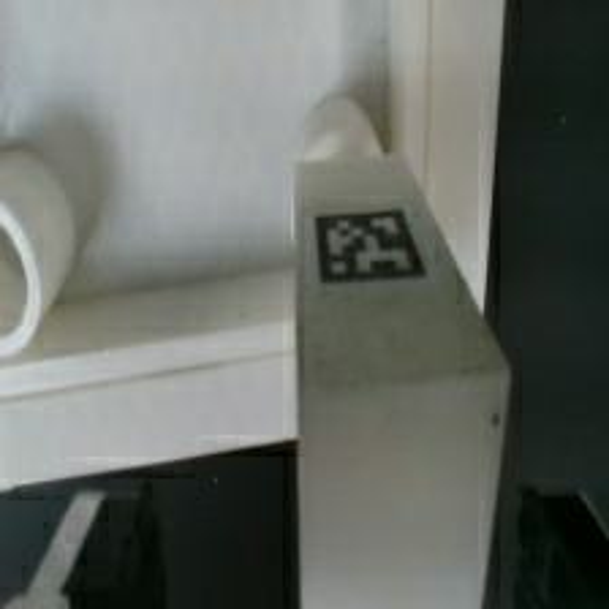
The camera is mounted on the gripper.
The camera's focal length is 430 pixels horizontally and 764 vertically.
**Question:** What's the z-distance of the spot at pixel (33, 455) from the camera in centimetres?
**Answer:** 15.8

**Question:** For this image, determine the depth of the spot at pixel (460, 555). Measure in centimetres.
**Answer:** 7.0

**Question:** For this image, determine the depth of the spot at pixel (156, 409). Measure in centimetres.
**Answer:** 15.5

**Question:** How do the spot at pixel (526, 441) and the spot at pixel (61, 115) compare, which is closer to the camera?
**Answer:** spot at pixel (61, 115)

